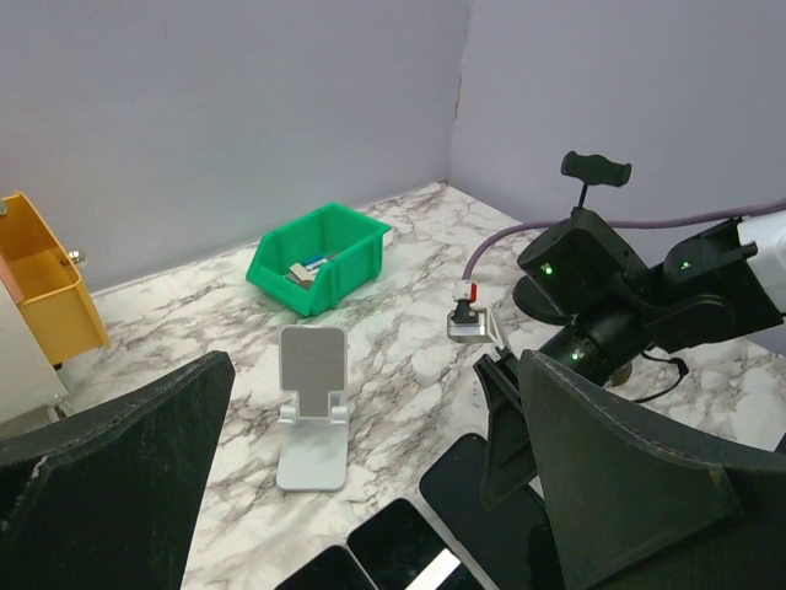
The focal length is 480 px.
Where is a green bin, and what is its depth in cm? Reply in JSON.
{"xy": [332, 230], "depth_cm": 75.6}
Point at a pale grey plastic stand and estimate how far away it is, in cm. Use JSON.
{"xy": [312, 350], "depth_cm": 46.0}
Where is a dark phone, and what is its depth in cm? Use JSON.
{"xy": [509, 540], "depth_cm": 42.3}
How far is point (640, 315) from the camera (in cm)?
36.5
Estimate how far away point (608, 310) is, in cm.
38.2
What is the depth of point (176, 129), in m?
0.637
